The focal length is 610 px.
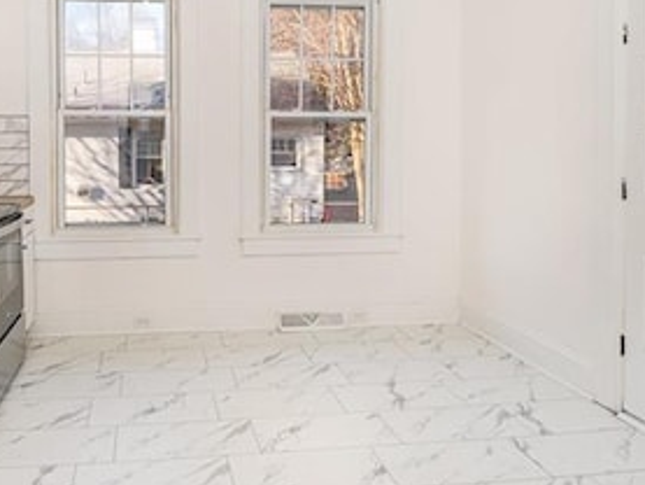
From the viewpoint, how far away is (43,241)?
372 cm

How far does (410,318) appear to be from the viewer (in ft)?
14.7

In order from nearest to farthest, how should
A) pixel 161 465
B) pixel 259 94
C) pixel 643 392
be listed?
pixel 161 465, pixel 643 392, pixel 259 94

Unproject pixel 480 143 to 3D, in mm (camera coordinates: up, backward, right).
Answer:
(677, -4174, 987)

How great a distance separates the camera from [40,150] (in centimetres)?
362

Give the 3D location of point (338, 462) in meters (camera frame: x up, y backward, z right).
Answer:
(-0.84, -2.62, 0.03)

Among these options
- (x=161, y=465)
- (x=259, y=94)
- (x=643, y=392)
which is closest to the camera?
(x=161, y=465)

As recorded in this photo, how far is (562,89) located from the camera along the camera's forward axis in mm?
3381

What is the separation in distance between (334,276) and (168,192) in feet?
4.13

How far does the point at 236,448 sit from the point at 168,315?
1550 millimetres

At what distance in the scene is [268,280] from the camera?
13.7 feet

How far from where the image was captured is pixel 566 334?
3.54 m

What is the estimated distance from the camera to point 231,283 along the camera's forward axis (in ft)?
13.5

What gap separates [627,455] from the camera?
2.86 metres

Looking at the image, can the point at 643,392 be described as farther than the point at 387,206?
No

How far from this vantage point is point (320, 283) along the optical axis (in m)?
4.28

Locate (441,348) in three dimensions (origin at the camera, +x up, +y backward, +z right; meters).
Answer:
(-0.60, -4.02, 0.66)

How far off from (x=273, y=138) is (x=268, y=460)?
220 cm

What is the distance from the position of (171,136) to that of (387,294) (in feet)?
6.00

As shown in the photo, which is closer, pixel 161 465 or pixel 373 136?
pixel 161 465

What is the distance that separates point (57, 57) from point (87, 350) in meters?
1.87

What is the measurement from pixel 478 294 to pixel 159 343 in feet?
6.87
